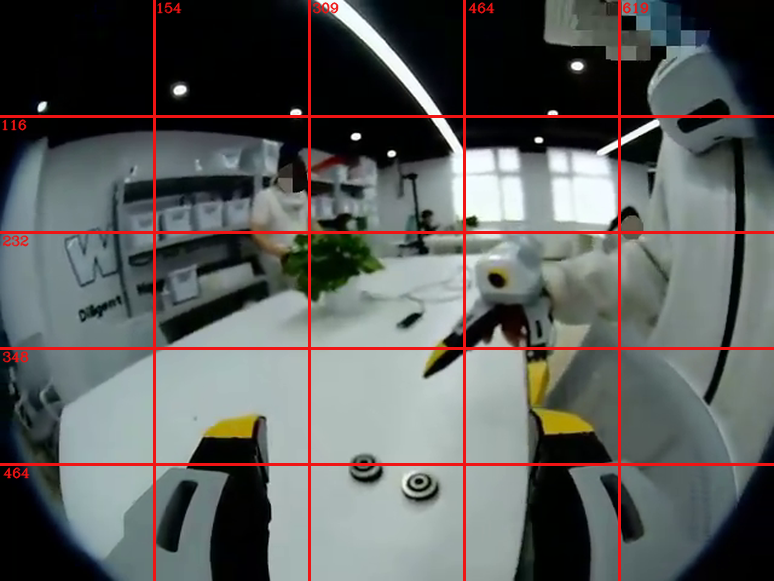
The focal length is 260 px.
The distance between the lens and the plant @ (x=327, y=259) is 81.8 cm.
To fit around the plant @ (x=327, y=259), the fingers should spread 28.4 cm.
